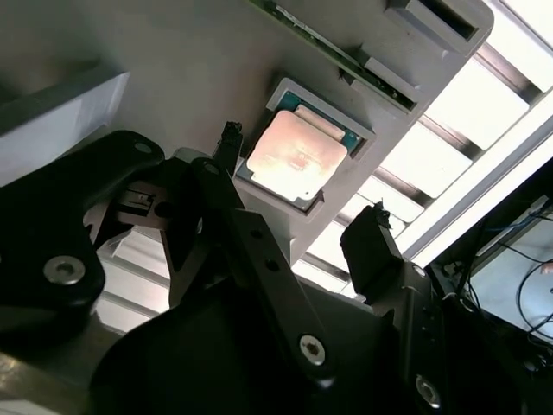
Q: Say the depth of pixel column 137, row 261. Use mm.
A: Depth: 251 mm.
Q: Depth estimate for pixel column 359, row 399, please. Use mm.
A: 64 mm.
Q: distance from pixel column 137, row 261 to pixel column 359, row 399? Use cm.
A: That's roughly 22.1 cm.
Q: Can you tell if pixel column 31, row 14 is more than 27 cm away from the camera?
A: Nope
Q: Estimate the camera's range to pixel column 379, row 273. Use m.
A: 0.125 m or so.
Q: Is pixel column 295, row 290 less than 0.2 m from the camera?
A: Yep
